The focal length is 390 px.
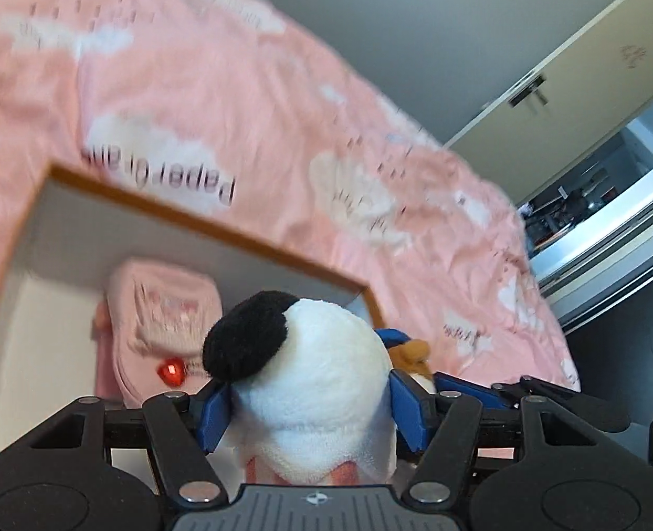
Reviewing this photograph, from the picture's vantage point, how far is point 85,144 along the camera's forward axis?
314 millimetres

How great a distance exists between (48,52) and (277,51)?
560 mm

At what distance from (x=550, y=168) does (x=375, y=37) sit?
4.586ft

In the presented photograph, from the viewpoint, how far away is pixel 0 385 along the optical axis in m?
0.185

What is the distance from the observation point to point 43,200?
20.9 cm

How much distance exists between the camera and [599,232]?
9.105 feet

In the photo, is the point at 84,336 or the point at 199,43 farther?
the point at 199,43

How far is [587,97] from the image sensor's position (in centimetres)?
174.2

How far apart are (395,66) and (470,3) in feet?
1.738

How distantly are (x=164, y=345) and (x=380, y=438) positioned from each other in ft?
0.564

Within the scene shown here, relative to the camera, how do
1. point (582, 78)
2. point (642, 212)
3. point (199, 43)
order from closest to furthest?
point (199, 43) → point (582, 78) → point (642, 212)

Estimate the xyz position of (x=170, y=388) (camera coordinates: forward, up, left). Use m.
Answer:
(0.240, -0.083, 0.105)

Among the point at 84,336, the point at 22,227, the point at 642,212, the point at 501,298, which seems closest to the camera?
the point at 22,227

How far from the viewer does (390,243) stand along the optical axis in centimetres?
61.2

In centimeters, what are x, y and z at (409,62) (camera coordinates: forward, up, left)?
(175.8, 102.7, -42.0)

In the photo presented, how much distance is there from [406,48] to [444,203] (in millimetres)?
1213

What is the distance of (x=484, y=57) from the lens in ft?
5.615

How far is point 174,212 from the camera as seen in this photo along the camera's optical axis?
0.836ft

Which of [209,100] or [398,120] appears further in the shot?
[398,120]

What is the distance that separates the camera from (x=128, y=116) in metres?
0.336

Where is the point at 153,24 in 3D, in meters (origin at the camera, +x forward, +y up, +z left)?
(0.427, 0.336, 0.234)

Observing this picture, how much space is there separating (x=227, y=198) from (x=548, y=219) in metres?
4.699
